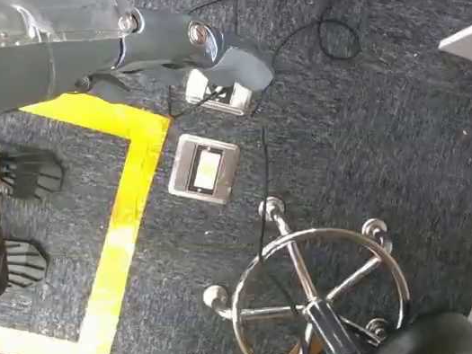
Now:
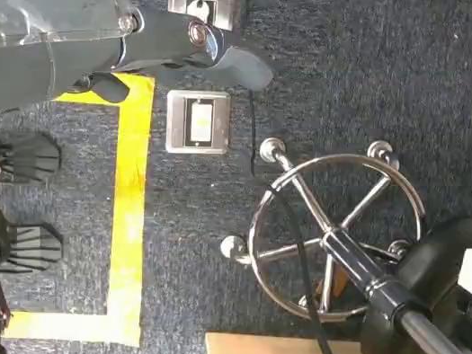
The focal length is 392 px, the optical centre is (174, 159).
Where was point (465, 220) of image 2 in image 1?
[447, 314]
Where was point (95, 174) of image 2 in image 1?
[93, 201]
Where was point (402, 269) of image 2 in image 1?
[379, 353]
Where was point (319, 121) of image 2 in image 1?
[321, 190]
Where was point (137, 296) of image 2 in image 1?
[111, 329]
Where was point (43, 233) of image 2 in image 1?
[31, 250]
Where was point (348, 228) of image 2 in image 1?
[332, 301]
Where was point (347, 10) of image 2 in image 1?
[366, 88]
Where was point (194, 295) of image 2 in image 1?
[169, 337]
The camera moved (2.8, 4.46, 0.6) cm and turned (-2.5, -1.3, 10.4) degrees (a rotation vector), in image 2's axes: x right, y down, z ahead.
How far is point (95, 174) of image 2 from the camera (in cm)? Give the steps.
In image 1: (93, 201)
Lens distortion: small
Corrected for the turn = (93, 201) rotated by (2.5, 1.3, -10.4) degrees = (110, 197)
Disparity in y = 197 - 174 = 23 px
Pixels from centre = 197 - 159 = 38 px
Depth = (focal length * move down - pixels from centre * move ahead) / disparity = (392 * 4.46 - 38 * 0.6) / 23 = (1748.32 - 22.8) / 23 = 1725.52 / 23 = 75.0 cm
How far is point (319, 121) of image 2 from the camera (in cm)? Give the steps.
In image 1: (321, 190)
Lens distortion: small
Corrected for the turn = (321, 190) rotated by (2.5, 1.3, -10.4) degrees = (333, 145)
Disparity in y = 145 - 121 = 24 px
Pixels from centre = 145 - 159 = -14 px
Depth = (focal length * move down - pixels from centre * move ahead) / disparity = (392 * 4.46 - (-14) * 0.6) / 24 = (1748.32 - (-8.4)) / 24 = 1756.72 / 24 = 73.2 cm
